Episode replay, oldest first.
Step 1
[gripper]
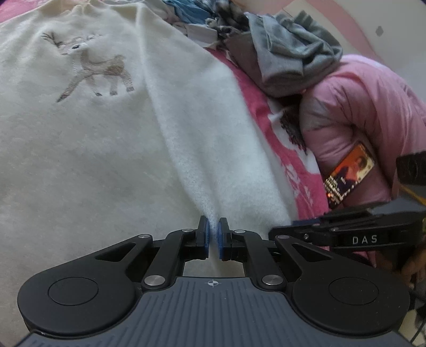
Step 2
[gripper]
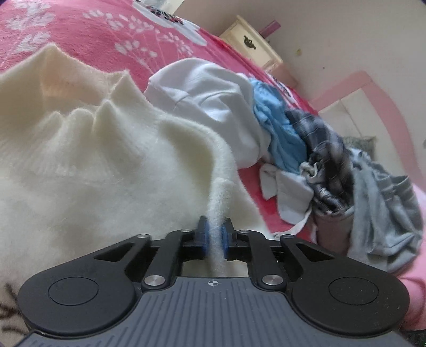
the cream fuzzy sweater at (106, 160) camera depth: 12.3 centimeters
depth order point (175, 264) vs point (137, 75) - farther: Point (137, 75)
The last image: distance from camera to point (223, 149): 17.6 centimeters
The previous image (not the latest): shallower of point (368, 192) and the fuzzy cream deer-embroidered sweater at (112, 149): The fuzzy cream deer-embroidered sweater at (112, 149)
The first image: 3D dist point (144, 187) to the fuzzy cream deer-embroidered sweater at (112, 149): 4.5 centimeters
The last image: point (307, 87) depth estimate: 121.1 centimeters
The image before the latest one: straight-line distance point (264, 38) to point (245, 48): 5.2 centimeters
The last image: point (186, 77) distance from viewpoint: 23.8 centimeters
